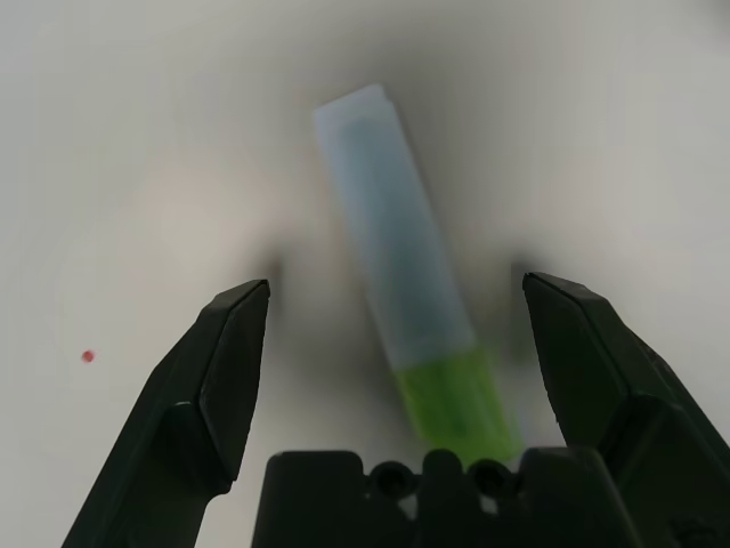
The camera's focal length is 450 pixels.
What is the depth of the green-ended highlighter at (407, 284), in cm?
13.6
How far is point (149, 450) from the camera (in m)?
0.07
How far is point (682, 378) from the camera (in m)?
0.12
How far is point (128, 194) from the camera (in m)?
0.15
